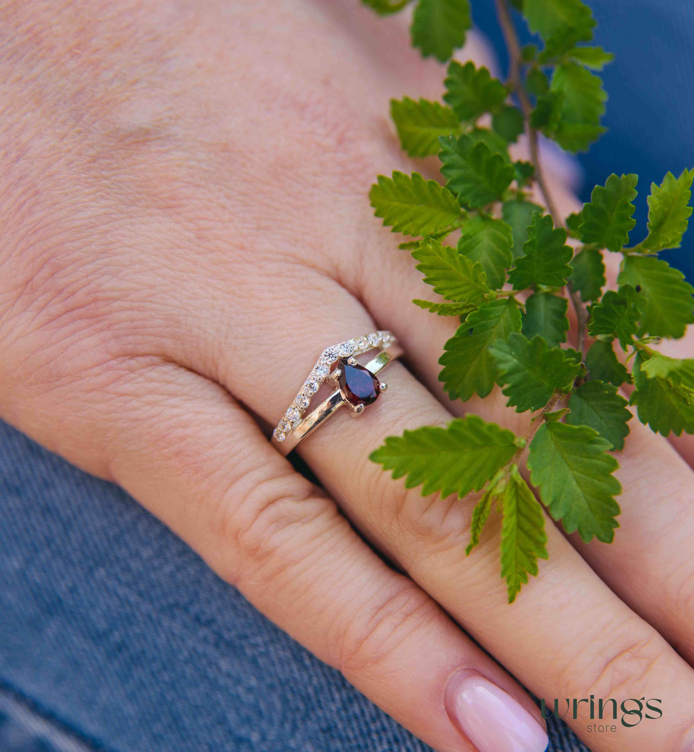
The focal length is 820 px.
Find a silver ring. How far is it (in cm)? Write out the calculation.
Location: (344, 384)
Opposite edges: (273, 444), (393, 336)
Span in pixels = sqrt((393 - 273)**2 + (444 - 336)**2) = 161 px
Real span ~ 2.0 cm
Depth = focal length * real span / span in pixels = 820 * 2.0 / 161 = 10.2 cm
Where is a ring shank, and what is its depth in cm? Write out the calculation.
Location: (334, 403)
Opposite edges: (278, 450), (398, 344)
Span in pixels = sqrt((398 - 278)**2 + (450 - 344)**2) = 160 px
Real span ~ 2.0 cm
Depth = focal length * real span / span in pixels = 820 * 2.0 / 160 = 10.2 cm
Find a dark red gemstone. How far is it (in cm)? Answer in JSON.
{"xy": [357, 383], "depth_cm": 10.1}
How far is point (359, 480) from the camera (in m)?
0.104
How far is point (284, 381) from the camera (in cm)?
10.7
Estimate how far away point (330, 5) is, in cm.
13.3
